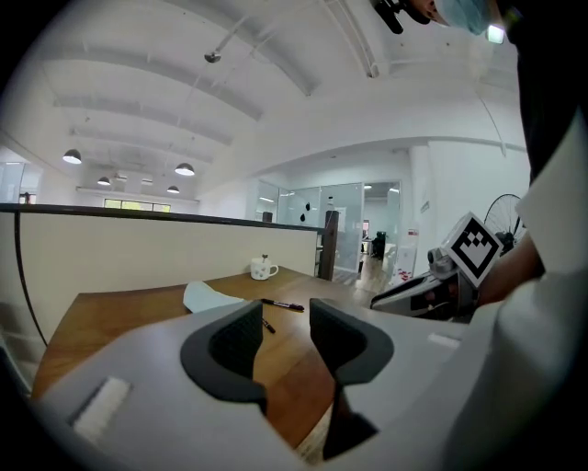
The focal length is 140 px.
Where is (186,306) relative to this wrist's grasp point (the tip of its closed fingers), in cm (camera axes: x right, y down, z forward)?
(-29.2, 14.8, 19.3)

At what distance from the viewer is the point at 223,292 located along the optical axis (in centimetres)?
46.8

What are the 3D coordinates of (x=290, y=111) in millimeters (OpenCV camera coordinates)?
(9, -2558, 2356)

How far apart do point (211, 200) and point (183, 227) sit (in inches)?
177.54

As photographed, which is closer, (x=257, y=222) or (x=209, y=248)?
(x=209, y=248)

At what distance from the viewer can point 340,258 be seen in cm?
375.4

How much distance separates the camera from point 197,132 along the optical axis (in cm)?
273.5

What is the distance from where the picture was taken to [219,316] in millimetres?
69

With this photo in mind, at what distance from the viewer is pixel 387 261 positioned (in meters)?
3.255

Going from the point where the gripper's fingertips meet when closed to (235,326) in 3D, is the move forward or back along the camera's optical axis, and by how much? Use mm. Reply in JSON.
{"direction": "back", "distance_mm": 42}

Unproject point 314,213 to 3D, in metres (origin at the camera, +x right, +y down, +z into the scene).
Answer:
(0.759, -0.622, 4.271)

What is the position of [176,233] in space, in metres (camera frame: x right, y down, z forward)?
(-0.431, -0.002, 0.441)

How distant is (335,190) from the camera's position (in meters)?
3.873

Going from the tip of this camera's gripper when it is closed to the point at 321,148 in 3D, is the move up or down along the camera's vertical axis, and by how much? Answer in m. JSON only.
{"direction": "up", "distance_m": 1.376}

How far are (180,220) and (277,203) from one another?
436.6 centimetres

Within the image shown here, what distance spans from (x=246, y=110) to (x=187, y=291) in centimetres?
394.5

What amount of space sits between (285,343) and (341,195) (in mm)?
4032

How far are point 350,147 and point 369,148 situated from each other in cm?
27.4

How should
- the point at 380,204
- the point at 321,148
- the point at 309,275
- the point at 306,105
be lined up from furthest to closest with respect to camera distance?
the point at 380,204, the point at 306,105, the point at 321,148, the point at 309,275

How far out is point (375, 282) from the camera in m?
2.714

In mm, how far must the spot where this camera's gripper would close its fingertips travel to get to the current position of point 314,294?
470

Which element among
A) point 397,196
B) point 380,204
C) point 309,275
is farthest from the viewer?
point 380,204

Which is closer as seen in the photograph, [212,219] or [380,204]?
[212,219]

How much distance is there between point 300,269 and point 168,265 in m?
0.918

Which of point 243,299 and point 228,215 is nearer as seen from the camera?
point 243,299

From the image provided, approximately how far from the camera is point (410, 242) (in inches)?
80.12

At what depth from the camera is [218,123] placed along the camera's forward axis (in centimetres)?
281.4
